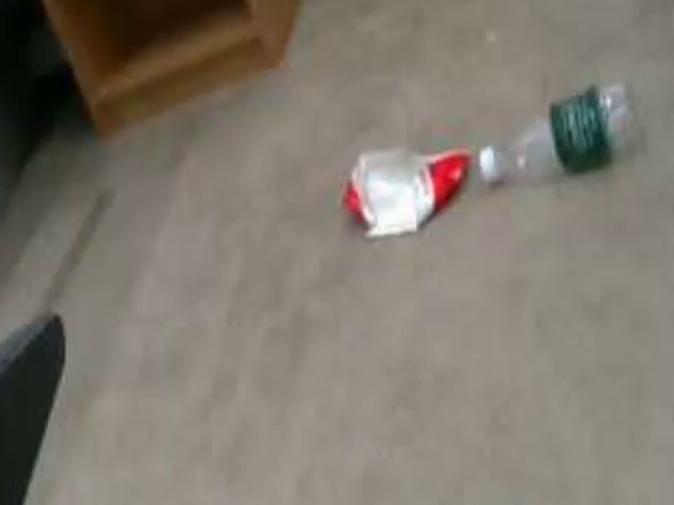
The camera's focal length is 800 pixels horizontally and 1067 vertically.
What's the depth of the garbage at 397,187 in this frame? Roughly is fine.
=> 99 cm.
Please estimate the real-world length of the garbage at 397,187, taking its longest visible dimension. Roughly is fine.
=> I'd put the garbage at 397,187 at 14 cm.
